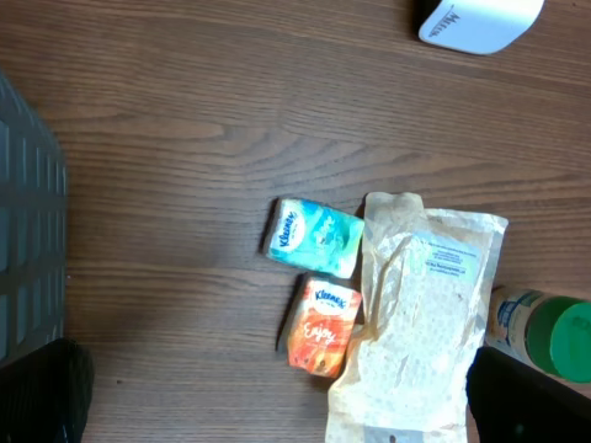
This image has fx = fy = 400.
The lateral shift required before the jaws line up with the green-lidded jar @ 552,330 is 218 millimeters to the right.
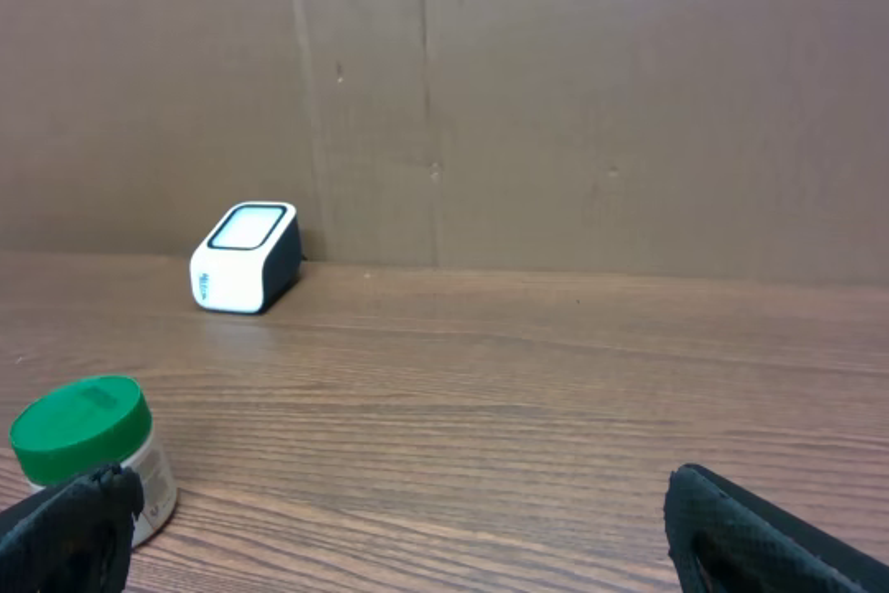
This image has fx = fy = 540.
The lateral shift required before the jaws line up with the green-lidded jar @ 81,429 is 174 millimeters to the left.
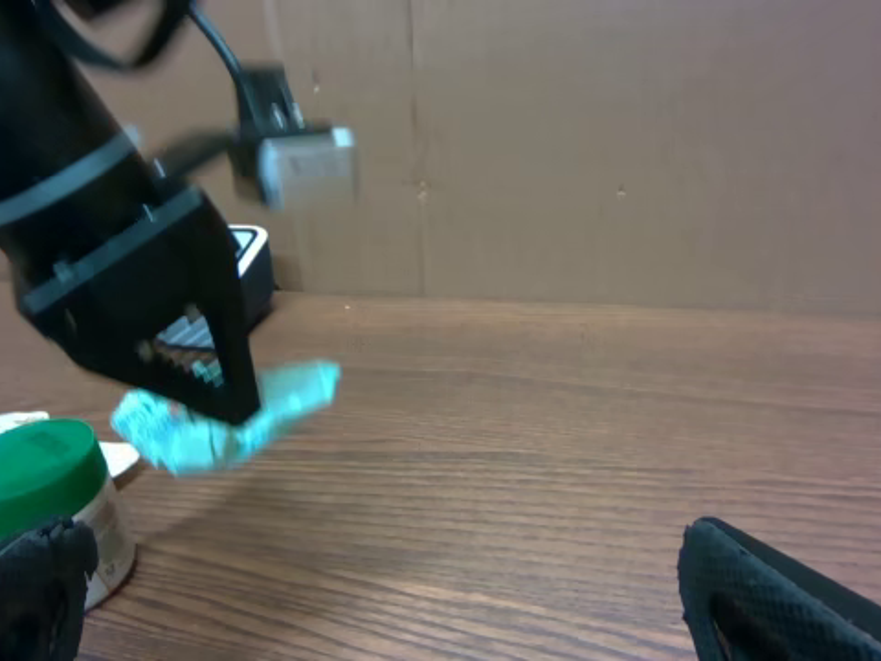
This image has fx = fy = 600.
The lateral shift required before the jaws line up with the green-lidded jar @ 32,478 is 173 millimeters to the left.
